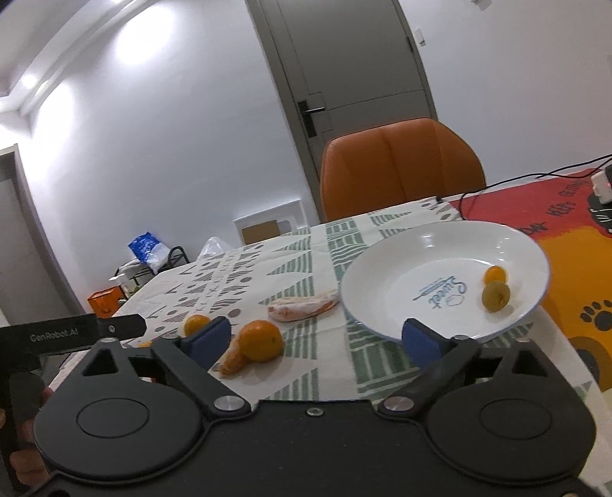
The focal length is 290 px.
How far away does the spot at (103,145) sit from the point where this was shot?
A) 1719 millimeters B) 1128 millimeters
A)
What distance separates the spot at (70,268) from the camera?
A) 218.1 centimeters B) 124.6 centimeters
A)
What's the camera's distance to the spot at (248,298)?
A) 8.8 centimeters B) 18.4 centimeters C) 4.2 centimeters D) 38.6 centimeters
D)
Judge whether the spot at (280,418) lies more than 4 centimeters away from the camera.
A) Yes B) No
A)
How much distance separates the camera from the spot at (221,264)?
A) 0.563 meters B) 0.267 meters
A)
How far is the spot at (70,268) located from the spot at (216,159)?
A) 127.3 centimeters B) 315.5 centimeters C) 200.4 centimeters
C)
